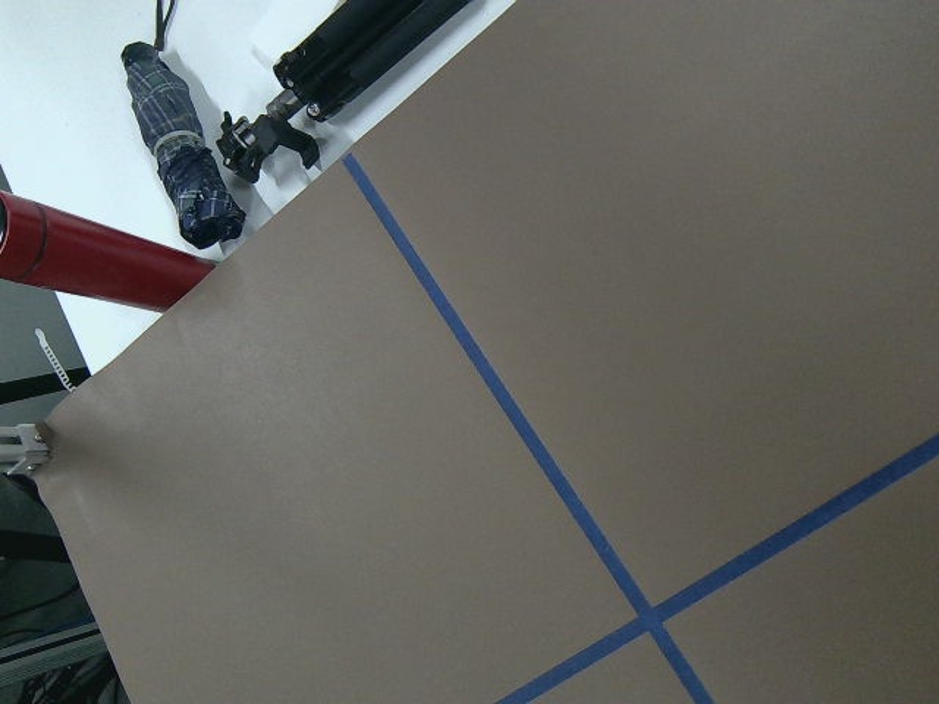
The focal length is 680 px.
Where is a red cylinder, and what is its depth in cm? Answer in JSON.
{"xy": [56, 250], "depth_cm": 52.4}
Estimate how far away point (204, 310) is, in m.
0.573
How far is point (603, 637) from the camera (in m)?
0.435
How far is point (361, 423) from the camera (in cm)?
51.2
